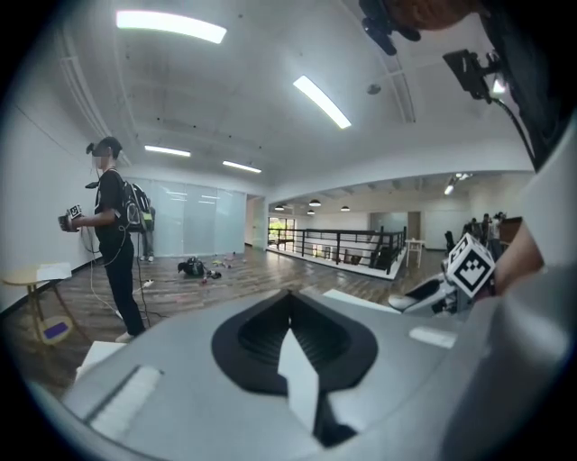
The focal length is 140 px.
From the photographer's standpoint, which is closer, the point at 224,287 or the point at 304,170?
the point at 224,287

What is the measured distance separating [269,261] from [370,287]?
8.583 ft

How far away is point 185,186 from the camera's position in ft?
11.414

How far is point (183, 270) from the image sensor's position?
2231 millimetres

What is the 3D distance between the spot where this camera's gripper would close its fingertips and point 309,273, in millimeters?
2937

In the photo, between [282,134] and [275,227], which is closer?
[282,134]

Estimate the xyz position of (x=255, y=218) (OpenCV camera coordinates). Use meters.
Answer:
(-1.493, -0.453, 5.770)

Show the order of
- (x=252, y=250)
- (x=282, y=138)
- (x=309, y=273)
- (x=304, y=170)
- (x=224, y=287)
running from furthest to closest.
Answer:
1. (x=252, y=250)
2. (x=304, y=170)
3. (x=282, y=138)
4. (x=309, y=273)
5. (x=224, y=287)

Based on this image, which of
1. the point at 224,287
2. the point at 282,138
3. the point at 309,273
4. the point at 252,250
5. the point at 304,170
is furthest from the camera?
the point at 252,250

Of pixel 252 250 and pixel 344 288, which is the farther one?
pixel 252 250

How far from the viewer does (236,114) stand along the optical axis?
2.445m

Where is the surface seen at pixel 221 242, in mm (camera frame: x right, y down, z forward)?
(-2326, 472, 4310)

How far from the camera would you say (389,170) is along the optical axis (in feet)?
7.626

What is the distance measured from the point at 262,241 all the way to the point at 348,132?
4700mm

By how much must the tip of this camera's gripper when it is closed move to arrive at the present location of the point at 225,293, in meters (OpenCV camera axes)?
(-0.985, 0.928, 1.739)

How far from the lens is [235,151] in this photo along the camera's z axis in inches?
152.26

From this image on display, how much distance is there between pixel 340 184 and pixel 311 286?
2489 millimetres

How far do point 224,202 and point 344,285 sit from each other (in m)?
4.293

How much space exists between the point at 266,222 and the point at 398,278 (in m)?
4.593

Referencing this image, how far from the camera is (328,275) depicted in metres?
2.696

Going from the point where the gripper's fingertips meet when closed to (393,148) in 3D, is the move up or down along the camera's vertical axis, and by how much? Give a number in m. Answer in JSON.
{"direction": "up", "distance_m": 1.732}

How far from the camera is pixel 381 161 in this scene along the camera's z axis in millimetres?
2410

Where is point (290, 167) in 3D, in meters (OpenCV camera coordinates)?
(0.021, -2.159, 4.503)

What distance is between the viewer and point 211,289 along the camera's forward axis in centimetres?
189.2

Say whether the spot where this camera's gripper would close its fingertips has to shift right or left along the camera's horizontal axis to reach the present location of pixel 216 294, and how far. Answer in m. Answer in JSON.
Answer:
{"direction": "left", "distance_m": 1.087}

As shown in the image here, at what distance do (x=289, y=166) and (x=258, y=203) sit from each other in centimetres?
206.9

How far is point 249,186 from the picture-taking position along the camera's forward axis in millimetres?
4871
